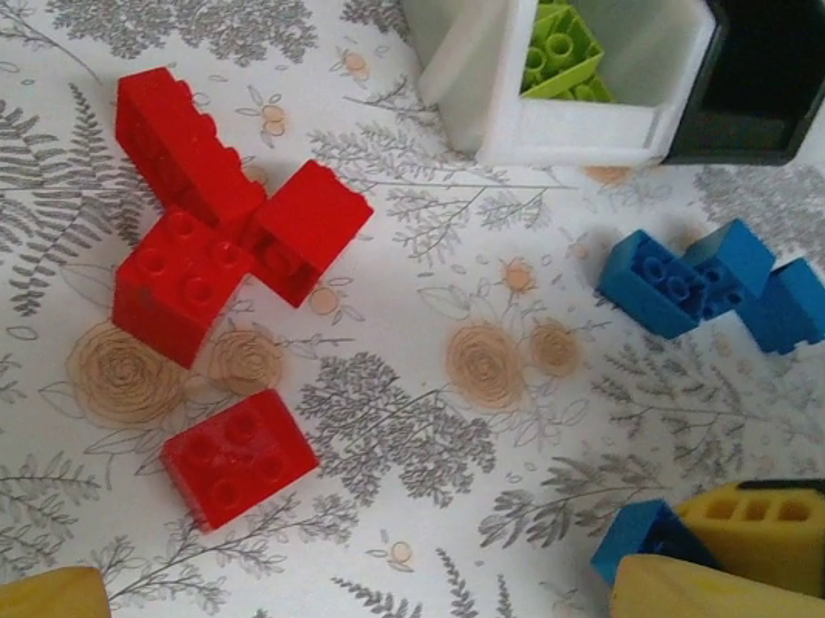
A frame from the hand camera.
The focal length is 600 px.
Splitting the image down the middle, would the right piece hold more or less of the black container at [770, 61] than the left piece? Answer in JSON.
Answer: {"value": "more"}
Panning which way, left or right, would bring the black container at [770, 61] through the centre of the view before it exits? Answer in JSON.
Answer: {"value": "right"}
